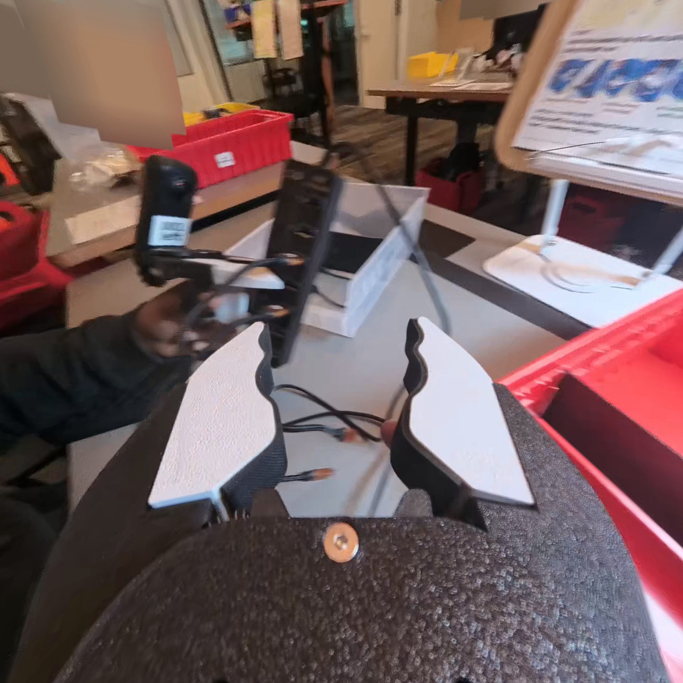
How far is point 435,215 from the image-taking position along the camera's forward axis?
24.69 inches

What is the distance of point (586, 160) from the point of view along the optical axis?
32.3 cm

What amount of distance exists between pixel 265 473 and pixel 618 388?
398 mm

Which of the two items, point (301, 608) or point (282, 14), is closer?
point (301, 608)

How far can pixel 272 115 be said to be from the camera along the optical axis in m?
0.859

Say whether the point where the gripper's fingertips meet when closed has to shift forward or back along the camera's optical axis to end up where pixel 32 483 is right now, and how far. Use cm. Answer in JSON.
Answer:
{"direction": "forward", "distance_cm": 26.2}

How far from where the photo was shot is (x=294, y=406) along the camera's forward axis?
34.6 centimetres

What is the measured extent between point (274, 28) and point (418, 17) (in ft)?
9.416

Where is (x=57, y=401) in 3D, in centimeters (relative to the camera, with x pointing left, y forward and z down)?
(32.1, 32.4, 6.8)

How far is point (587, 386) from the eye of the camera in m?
0.232

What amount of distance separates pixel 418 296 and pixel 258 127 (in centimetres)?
68.9

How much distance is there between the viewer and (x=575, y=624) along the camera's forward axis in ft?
0.134

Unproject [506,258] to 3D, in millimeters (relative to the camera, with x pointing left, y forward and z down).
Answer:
(-278, 484, -140)

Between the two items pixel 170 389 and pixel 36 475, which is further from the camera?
pixel 36 475

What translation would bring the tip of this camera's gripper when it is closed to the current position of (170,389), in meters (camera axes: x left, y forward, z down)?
(0.218, 0.222, 0.069)

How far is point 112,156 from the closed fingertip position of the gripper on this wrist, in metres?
1.206

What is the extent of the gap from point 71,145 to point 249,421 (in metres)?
1.558

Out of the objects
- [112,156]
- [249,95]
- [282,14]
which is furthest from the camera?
[249,95]

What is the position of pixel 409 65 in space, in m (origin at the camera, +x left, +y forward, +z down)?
(-0.470, 1.968, -1.893)

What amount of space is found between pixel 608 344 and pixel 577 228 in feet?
5.288

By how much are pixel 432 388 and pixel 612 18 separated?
1.541 ft

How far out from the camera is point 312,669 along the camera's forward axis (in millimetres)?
37

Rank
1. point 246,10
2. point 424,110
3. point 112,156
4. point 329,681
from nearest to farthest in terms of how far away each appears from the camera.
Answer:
point 329,681, point 112,156, point 424,110, point 246,10

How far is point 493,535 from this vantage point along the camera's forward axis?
0.176ft

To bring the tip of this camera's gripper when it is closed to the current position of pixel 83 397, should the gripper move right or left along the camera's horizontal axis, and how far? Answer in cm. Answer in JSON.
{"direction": "left", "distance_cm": 29.4}

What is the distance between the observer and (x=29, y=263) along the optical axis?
2.862ft
